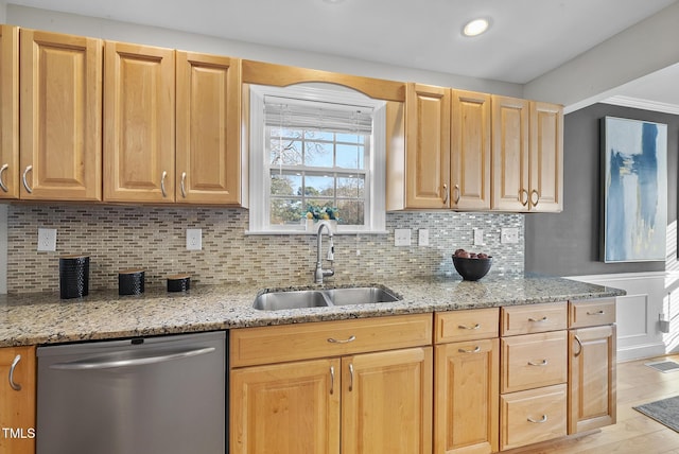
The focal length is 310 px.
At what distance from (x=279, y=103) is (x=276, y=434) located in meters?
1.95

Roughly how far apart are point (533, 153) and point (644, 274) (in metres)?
2.12

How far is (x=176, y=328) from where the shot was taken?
4.06 ft

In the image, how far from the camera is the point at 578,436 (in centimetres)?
199

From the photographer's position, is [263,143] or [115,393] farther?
[263,143]

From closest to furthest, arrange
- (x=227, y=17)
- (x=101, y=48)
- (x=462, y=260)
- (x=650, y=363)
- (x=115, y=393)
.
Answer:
(x=115, y=393), (x=101, y=48), (x=227, y=17), (x=462, y=260), (x=650, y=363)

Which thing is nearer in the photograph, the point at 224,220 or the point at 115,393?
the point at 115,393

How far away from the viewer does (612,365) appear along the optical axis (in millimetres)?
1907

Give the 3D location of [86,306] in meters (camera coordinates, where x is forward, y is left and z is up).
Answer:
(1.50, 1.23, -0.38)

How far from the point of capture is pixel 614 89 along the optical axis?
6.79 ft

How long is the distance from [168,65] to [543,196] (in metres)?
2.57

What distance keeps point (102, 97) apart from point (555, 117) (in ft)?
9.53

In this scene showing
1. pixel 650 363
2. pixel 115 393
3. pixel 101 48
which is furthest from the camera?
pixel 650 363

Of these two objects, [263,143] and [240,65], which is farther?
[263,143]

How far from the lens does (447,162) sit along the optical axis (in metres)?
2.05

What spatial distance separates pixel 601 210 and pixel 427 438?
277 cm

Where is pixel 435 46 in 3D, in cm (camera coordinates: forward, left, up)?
(210, -66, 124)

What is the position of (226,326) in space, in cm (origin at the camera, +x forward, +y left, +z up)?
(130, 48, -42)

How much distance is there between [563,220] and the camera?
283 centimetres

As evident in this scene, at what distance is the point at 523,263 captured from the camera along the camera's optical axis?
2676mm

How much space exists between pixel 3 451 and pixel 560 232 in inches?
147

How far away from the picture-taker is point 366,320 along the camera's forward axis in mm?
1479

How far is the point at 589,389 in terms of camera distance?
1879mm
